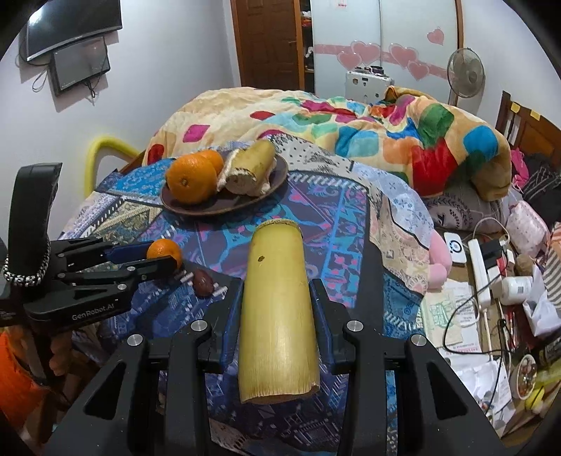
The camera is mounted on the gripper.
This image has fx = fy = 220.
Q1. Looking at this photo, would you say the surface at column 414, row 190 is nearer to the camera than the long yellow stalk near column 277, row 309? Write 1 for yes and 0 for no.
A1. 0

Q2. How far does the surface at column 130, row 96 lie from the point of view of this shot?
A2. 106 centimeters, roughly.

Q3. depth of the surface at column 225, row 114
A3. It's about 68 centimeters away.

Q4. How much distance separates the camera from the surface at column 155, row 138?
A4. Estimated at 71 centimeters.

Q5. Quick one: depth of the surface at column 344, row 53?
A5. The depth is 134 centimeters.

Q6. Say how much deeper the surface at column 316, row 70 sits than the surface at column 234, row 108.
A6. My estimate is 82 centimeters.

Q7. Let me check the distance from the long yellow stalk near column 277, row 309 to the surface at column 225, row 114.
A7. Best guess: 77 centimeters.

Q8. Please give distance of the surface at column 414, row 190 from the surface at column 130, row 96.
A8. Around 172 centimeters, point to point.

